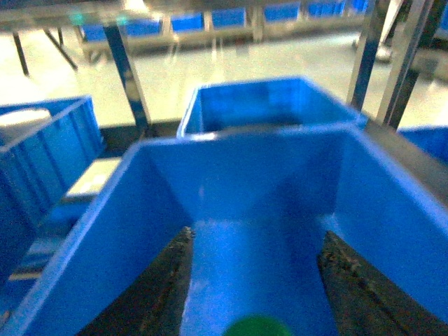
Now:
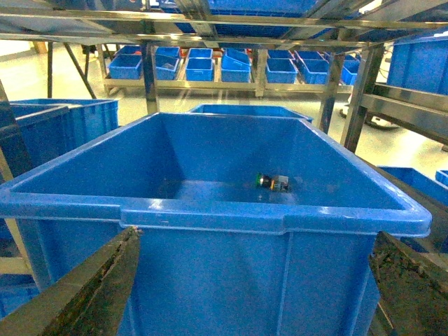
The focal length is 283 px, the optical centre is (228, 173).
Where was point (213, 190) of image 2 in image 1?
[233, 241]
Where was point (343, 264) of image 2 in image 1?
out of view
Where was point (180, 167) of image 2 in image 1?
[186, 208]
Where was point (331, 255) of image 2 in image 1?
out of view
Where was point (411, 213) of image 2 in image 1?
out of view
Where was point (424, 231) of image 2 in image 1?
out of view
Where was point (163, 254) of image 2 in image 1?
out of view
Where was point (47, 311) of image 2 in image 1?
on the gripper
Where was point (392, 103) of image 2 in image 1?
out of view
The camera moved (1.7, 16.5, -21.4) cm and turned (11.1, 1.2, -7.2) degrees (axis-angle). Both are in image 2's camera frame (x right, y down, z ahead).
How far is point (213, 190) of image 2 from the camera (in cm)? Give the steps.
Same point in image 1: (233, 241)
Lens distortion: small
Corrected for the turn = (233, 241) rotated by (-11.1, -1.2, 7.2) degrees = (214, 302)
Parallax in y = 302 - 190 = 112 px
Pixels from centre = 302 - 173 = 129 px
Depth = (focal length * move down - pixels from centre * move ahead) / parallax = (283 * 16.5 - 129 * (-21.4)) / 112 = (4669.5 - (-2760.6)) / 112 = 7430.1 / 112 = 66.3 cm
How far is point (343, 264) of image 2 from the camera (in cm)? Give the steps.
Same point in image 1: out of view, so can't triangulate
Estimated depth: about 22.9 cm
